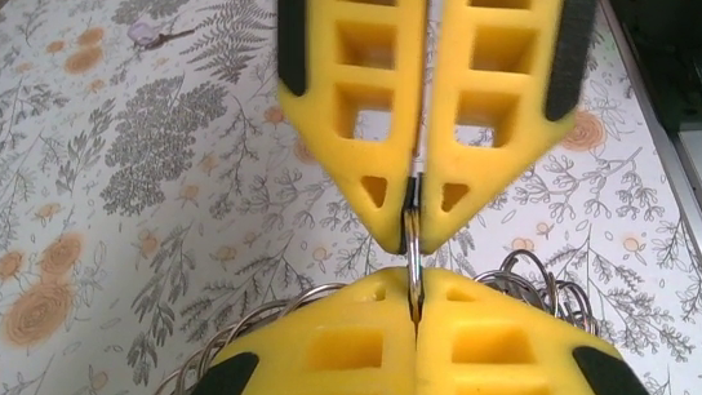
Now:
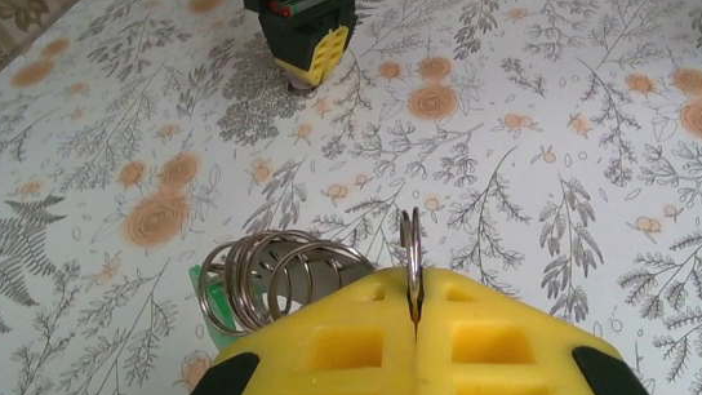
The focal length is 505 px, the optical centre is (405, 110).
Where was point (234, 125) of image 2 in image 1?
[118, 195]
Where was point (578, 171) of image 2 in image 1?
hidden
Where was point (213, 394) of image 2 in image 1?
on the gripper
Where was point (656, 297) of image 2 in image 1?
hidden
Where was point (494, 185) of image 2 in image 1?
hidden
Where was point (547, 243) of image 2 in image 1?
hidden
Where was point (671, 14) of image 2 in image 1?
hidden
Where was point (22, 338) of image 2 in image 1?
out of view
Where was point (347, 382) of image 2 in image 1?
on the gripper
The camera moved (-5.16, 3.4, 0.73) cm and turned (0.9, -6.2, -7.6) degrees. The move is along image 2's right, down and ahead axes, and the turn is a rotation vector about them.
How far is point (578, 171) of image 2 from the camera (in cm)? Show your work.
In image 1: hidden, so can't triangulate
Depth by eye ~ 34.1 cm
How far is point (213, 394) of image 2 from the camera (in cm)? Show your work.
In image 1: it moves with the camera, so can't triangulate
Depth by eye ~ 5.7 cm
